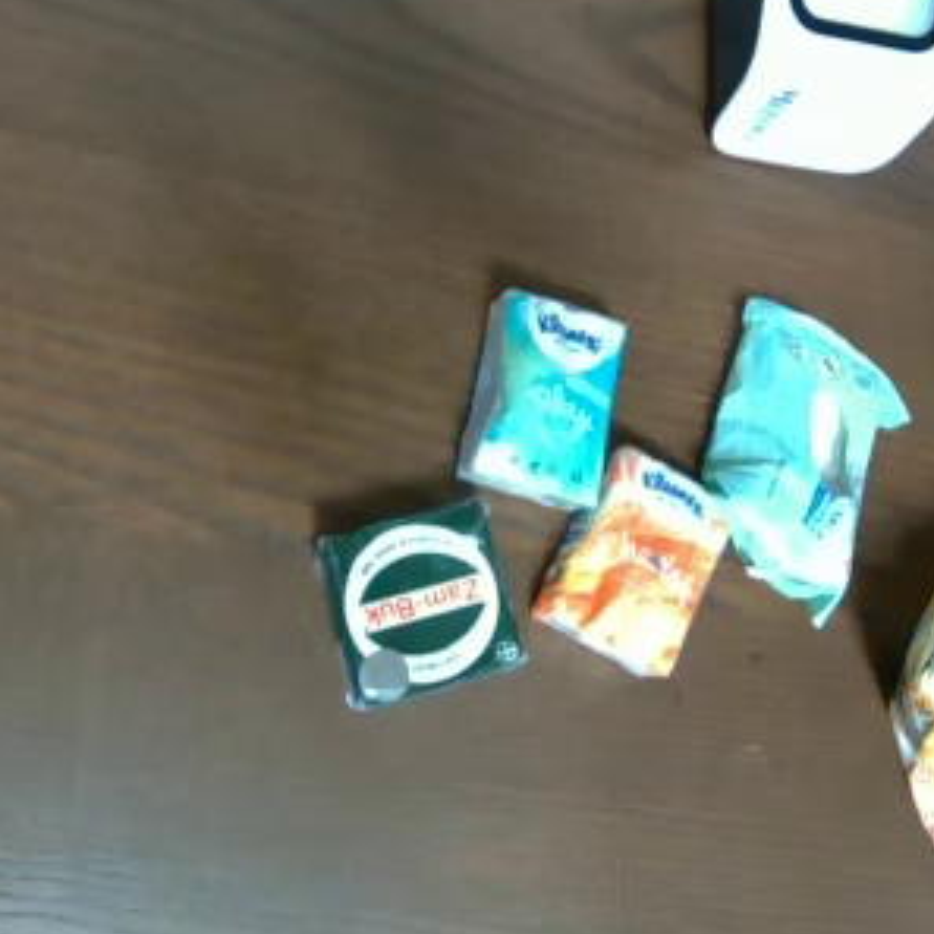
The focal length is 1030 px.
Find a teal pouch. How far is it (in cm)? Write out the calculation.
Pixel: (548, 372)
Edges: (524, 496), (566, 303)
Apparent size = √((566 - 524)² + (496 - 303)²) = 198 px
Physical size ≈ 7.6 cm
Distance from the camera = focal length · physical size / apparent size = 1030 · 7.6 / 198 = 39.5 cm
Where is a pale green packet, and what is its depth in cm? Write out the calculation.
Pixel: (806, 400)
Edges: (713, 433), (861, 487)
Apparent size = √((861 - 713)² + (487 - 433)²) = 158 px
Physical size ≈ 6.0 cm
Distance from the camera = focal length · physical size / apparent size = 1030 · 6.0 / 158 = 39.1 cm
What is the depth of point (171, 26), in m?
0.408
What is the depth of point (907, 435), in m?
0.453
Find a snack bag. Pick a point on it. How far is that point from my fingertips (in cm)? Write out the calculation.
Where the fingertips would meet: at (440, 832), depth ≈ 9.5 cm
Snack bag: at (639, 558), depth ≈ 37.8 cm
Ahead = object depth - fingertip depth = 37.8 - 9.5 = 28.3 cm
Right of the fingertips ≈ 7.1 cm
Down from the fingertips ≈ -0.1 cm
Total distance = √(ahead² + right² + down²) = √(28.3² + 7.1² + (-0.1)²) = 29.2 cm
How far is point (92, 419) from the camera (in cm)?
37.3
